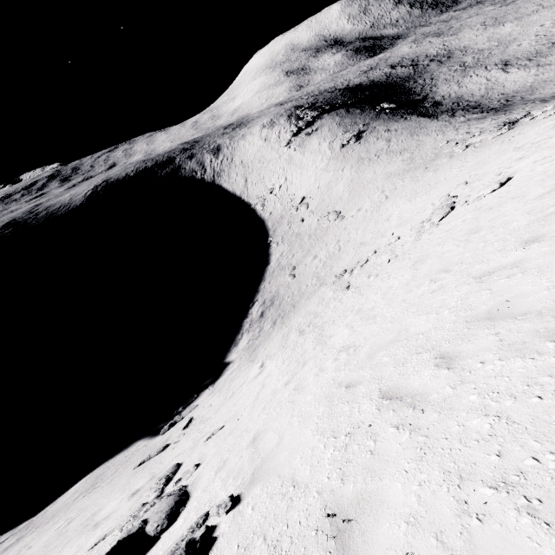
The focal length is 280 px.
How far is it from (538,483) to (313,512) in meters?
2.71

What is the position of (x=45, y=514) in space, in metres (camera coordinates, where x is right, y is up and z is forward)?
(-11.22, -11.47, 13.42)

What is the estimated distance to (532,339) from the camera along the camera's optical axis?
3.69 metres

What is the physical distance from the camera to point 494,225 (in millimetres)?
9336

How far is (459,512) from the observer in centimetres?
246

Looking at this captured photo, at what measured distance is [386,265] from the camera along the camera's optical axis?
704 inches

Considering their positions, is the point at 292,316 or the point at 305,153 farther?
the point at 305,153

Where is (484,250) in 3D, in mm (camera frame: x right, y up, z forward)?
(6085, 804, 8164)

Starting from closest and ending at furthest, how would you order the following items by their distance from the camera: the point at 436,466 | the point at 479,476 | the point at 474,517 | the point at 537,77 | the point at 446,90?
1. the point at 474,517
2. the point at 479,476
3. the point at 436,466
4. the point at 537,77
5. the point at 446,90

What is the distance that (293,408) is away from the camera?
8289 mm

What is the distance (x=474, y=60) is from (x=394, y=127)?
33.3m

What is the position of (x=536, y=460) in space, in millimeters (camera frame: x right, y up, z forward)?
(2225, -1569, 2385)

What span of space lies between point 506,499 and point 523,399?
1167 millimetres

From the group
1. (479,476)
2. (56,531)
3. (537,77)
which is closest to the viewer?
(479,476)

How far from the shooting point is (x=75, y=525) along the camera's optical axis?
10.8 metres

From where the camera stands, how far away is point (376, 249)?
23.2m

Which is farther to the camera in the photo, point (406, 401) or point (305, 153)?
point (305, 153)

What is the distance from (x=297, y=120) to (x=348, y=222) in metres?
34.5

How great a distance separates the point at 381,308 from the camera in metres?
11.3

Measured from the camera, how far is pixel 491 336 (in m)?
4.39

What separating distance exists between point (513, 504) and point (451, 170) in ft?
93.1

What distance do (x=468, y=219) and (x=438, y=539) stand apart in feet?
42.5

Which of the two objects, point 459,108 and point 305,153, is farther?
point 305,153
